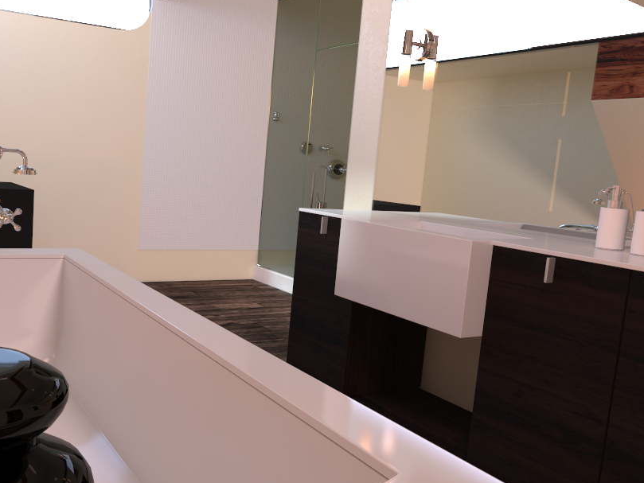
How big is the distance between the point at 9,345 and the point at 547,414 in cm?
168

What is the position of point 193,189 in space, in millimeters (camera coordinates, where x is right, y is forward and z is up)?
(-1045, 5722, 421)

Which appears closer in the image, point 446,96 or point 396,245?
point 396,245

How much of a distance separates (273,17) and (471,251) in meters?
4.54

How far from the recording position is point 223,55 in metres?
5.72

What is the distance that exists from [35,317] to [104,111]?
10.6ft

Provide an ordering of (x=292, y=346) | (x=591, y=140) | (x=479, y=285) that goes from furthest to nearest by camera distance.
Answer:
(x=292, y=346) > (x=591, y=140) > (x=479, y=285)

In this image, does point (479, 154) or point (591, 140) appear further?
point (479, 154)

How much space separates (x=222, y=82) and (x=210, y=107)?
228mm

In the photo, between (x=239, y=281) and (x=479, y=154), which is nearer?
(x=479, y=154)

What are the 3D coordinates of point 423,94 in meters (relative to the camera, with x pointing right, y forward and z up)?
(0.39, 2.73, 0.57)

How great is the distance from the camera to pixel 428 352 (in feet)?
8.88

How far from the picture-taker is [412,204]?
2765mm

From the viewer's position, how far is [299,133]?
556 centimetres

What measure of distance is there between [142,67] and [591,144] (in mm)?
4073

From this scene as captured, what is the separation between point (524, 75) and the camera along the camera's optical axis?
232cm

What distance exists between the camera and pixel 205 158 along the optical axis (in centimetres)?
574

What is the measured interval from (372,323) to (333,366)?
0.22 meters

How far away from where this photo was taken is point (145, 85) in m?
5.41

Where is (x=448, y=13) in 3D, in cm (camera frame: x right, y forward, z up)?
(47, 263, 84)

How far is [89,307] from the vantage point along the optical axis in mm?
2097

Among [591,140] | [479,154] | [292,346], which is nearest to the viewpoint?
[591,140]

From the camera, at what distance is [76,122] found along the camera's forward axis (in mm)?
5160
